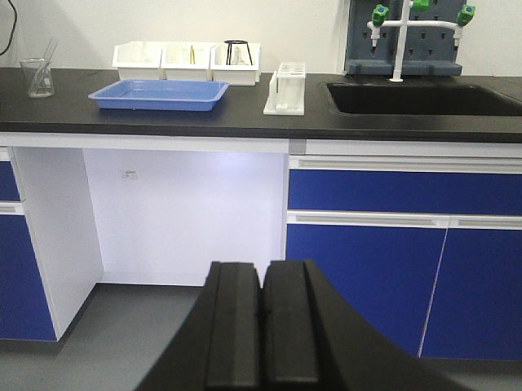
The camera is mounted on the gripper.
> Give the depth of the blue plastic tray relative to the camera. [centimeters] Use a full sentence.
The blue plastic tray is at a depth of 118.4 centimeters.
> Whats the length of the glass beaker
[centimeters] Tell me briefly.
At its longest, the glass beaker measures roughly 10.7 centimeters.
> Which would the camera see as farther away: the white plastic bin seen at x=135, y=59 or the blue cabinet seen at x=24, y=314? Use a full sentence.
Measured from the camera, the farther of the white plastic bin seen at x=135, y=59 and the blue cabinet seen at x=24, y=314 is the white plastic bin.
